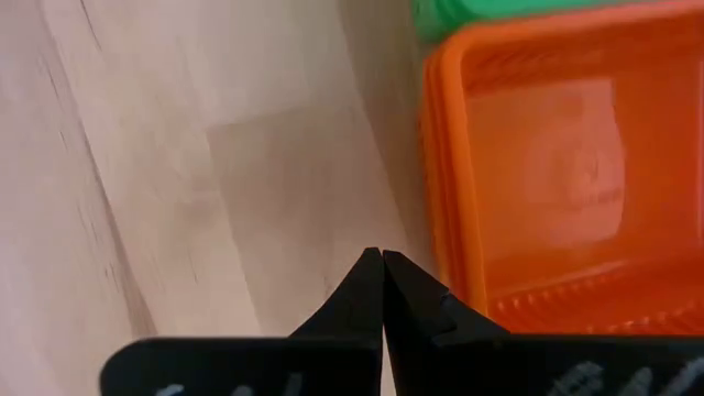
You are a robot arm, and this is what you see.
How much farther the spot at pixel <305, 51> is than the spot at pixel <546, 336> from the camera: 4.4 inches.
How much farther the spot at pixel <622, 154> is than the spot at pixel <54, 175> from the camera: 1.2 inches.
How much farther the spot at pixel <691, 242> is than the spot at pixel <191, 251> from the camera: 1.3 inches.
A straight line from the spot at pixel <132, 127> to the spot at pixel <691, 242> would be 11.0 inches long.
